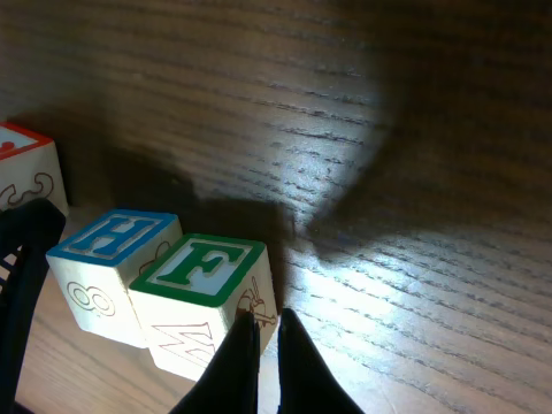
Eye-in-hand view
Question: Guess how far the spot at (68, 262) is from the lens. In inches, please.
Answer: 4.2 inches.

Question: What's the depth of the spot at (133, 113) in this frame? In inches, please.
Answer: 4.2 inches.

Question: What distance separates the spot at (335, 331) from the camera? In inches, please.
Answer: 4.6 inches.

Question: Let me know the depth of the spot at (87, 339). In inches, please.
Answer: 7.4 inches.

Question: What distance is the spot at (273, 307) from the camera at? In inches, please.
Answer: 4.6 inches.

